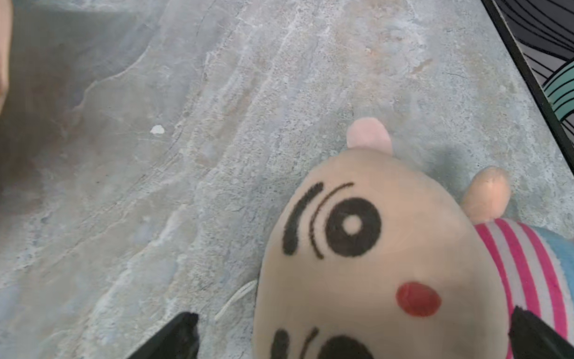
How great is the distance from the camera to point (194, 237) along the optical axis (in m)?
0.21

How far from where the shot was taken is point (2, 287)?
200mm

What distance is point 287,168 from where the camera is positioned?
0.23 meters

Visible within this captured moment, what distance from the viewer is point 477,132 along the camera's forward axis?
0.810 ft

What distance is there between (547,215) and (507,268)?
141 millimetres

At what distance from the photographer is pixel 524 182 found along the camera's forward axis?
0.23 m

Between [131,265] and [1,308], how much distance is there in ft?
0.19

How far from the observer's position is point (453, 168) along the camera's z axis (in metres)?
0.23

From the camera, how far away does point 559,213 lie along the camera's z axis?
223 mm

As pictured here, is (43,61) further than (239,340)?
Yes

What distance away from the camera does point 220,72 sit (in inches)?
10.30

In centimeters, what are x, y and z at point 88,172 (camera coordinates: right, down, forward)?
(-12.1, -0.6, 22.6)

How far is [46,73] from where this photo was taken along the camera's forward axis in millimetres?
256

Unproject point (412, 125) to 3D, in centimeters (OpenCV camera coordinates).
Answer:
(10.5, -4.2, 24.6)

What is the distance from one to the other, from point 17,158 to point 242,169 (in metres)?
0.13

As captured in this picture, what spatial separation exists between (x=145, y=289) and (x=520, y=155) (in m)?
0.29

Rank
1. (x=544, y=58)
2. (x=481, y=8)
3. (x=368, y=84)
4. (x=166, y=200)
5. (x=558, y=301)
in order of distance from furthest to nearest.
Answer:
(x=481, y=8) > (x=544, y=58) > (x=368, y=84) > (x=166, y=200) > (x=558, y=301)

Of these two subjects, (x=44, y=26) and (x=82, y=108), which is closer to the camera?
(x=82, y=108)

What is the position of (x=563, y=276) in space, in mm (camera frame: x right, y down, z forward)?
(131, 44, 132)

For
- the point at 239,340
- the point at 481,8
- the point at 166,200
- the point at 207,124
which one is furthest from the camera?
the point at 481,8

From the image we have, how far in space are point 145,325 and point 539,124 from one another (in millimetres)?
336

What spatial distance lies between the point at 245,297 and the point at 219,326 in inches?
0.73
